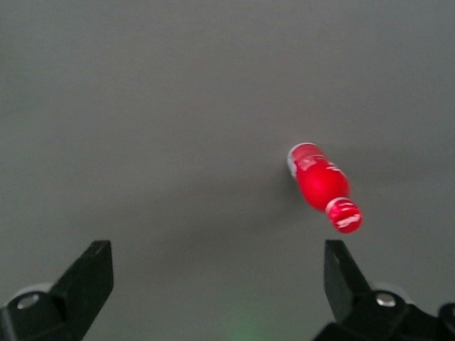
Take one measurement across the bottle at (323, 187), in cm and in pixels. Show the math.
Real size ≈ 5.0 cm
Edge pixels: (308, 203), (341, 171)
Size in pixels = √((341 - 308)² + (203 - 171)²) = 46 px
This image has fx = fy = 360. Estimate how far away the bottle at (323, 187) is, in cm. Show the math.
Depth = focal length · real size / size in pixels = 360 · 5.0 / 46 = 39.1 cm
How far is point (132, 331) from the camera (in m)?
0.544
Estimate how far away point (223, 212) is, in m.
0.516
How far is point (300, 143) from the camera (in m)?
0.502
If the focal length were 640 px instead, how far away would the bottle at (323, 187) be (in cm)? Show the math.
Depth = focal length · real size / size in pixels = 640 · 5.0 / 46 = 69.6 cm
